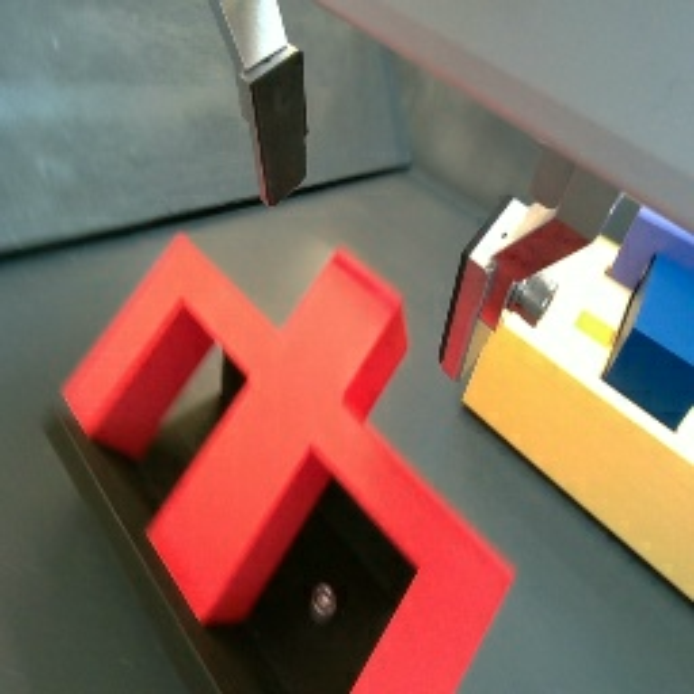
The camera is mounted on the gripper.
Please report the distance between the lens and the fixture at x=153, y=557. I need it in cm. 13.1
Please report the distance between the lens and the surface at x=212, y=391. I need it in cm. 23.1
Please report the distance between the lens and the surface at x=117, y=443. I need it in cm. 17.1
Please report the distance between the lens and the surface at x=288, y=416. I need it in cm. 14.0
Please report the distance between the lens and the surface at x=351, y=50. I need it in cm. 51.8
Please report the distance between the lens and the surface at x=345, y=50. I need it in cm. 51.0
